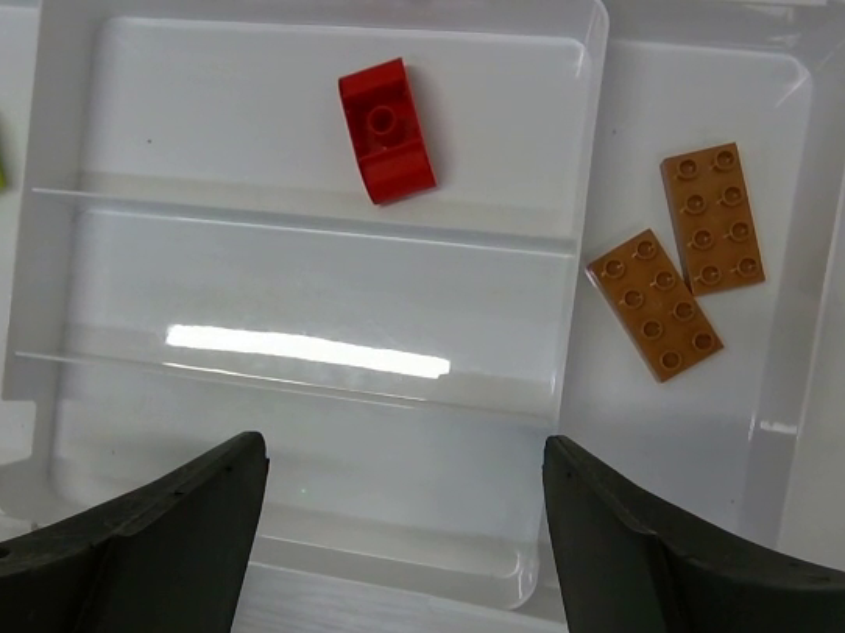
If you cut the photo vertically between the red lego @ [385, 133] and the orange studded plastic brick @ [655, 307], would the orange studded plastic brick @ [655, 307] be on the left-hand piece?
No
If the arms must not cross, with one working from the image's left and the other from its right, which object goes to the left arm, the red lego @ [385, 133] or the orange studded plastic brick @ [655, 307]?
The red lego
